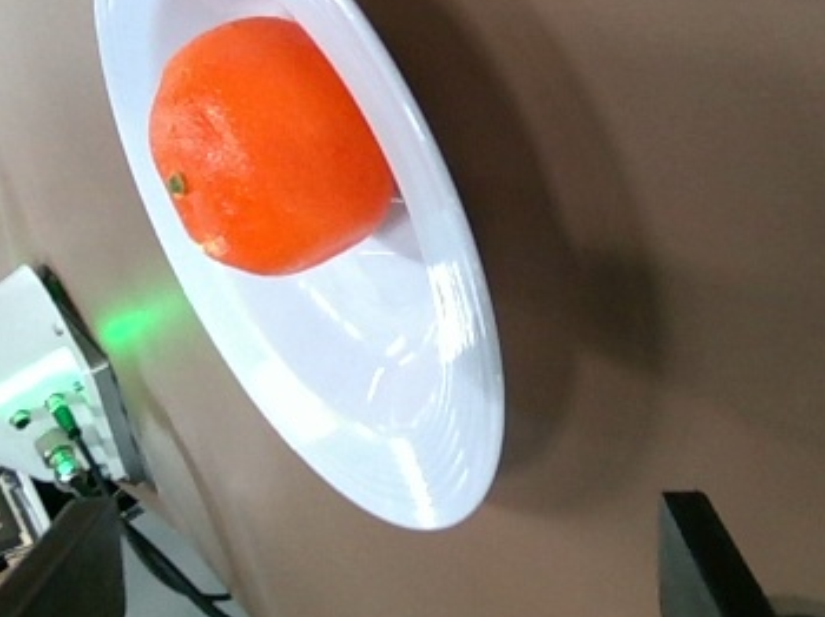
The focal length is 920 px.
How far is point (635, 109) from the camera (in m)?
0.19
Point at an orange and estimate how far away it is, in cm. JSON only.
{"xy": [267, 142], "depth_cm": 23.9}
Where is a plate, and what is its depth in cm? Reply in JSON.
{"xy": [399, 408], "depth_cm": 29.1}
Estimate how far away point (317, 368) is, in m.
0.34
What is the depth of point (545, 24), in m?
0.20
